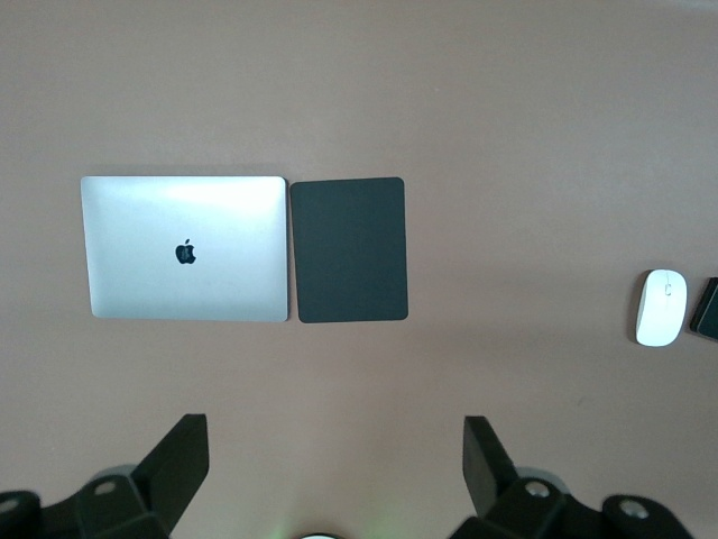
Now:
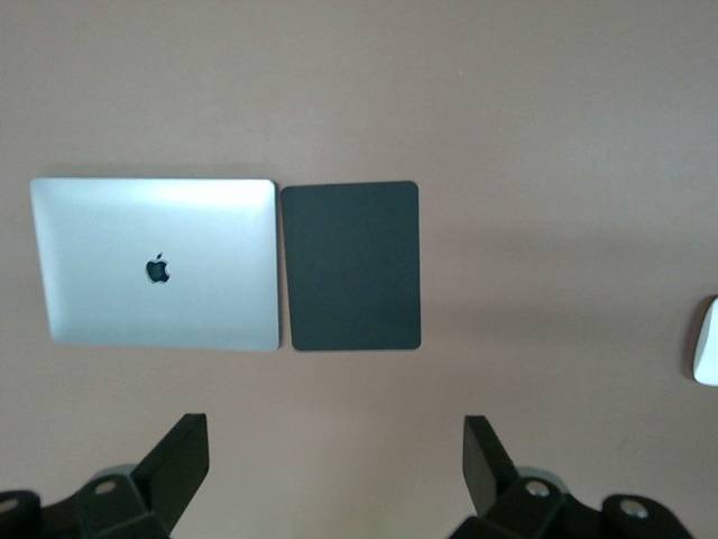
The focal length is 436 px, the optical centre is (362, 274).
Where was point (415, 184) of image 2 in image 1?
[402, 180]
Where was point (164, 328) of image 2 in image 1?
[189, 303]
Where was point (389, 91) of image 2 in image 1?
[379, 104]
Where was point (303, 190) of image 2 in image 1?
[309, 185]
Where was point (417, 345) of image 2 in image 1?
[405, 316]
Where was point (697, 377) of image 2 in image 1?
[639, 340]
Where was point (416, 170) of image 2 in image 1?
[403, 168]
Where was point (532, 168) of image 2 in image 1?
[496, 166]
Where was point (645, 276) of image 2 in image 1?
[593, 255]
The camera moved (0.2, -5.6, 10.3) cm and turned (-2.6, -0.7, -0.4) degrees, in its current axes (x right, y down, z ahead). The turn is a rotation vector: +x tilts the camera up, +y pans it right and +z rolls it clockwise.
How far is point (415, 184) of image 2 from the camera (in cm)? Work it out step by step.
Match in image 1: (402, 180)
Lens distortion: small
Without the rotation = (402, 180) rotated by (2.6, 0.7, 0.4) degrees = (409, 159)
Shift in y = 159 - 184 = -25 px
Pixels from centre = 159 - 274 = -115 px
Depth = (focal length * move down - pixels from centre * move ahead) / shift = (436 * (-5.6) - (-115) * 10.3) / (-25) = (-2441.6 - (-1184.5)) / (-25) = -1257.1 / (-25) = 50.3 cm
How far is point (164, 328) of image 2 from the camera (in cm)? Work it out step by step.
Match in image 1: (189, 303)
Lens distortion: small
Without the rotation = (189, 303) rotated by (2.6, 0.7, 0.4) degrees = (195, 282)
Shift in y = 282 - 328 = -46 px
Pixels from centre = 282 - 274 = 8 px
Depth = (focal length * move down - pixels from centre * move ahead) / shift = (436 * (-5.6) - 8 * 10.3) / (-46) = (-2441.6 - 82.4) / (-46) = -2524 / (-46) = 54.9 cm
